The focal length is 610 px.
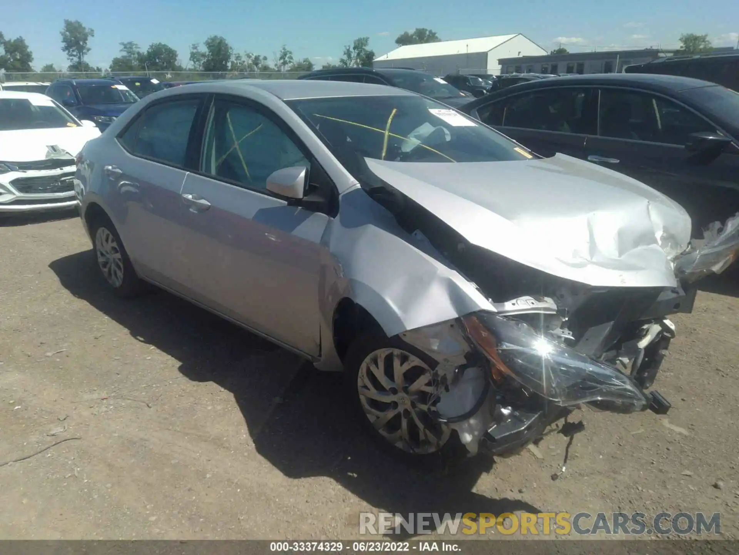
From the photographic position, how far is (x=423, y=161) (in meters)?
3.56

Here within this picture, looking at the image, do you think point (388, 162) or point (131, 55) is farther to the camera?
point (131, 55)

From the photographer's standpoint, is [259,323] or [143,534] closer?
[143,534]

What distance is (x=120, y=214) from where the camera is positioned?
4.66 metres

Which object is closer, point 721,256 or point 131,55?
point 721,256

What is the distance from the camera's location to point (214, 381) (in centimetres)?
385

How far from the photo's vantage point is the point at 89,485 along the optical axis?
294 centimetres

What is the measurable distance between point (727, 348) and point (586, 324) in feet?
7.05

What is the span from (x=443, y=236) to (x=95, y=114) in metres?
12.7

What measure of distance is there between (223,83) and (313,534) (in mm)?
2937

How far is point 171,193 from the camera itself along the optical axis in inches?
161

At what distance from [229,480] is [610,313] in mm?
1974

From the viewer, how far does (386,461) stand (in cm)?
309

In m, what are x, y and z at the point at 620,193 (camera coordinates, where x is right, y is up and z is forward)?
(1.36, 0.46, 3.29)

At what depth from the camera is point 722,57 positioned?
821cm

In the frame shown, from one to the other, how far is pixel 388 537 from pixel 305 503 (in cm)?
43

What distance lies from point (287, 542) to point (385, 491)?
0.53 metres

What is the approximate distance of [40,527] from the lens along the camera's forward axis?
2.69 metres

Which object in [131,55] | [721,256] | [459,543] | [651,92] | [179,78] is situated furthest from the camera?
[131,55]

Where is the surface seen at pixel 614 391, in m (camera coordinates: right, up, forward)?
(0.96, -0.45, 2.38)

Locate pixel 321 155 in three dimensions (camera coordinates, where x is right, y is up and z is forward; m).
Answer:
(-0.26, 0.66, 3.28)

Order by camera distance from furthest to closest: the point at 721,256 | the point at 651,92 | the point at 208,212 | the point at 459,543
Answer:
the point at 651,92, the point at 208,212, the point at 721,256, the point at 459,543

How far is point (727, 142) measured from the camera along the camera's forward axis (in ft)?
16.5
